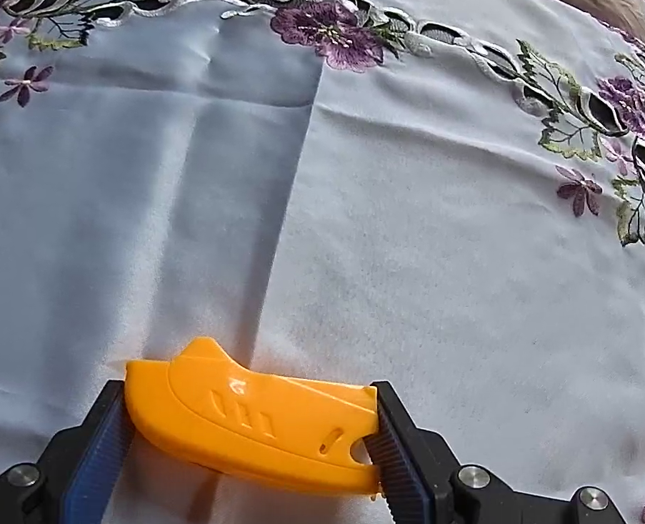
The z-distance from the camera to the point at (236,199) is 151mm.
Relative to the camera, the point at (112,472) sits at a depth of 88mm.
The z-distance from the camera to the point at (448,119) is 188mm.
In this image, the depth of the point at (23,134) is roughly 148mm.
The z-distance from the camera to the point at (568,349) is 148mm.
The point at (596,384) lies at roughly 143mm from the camera.
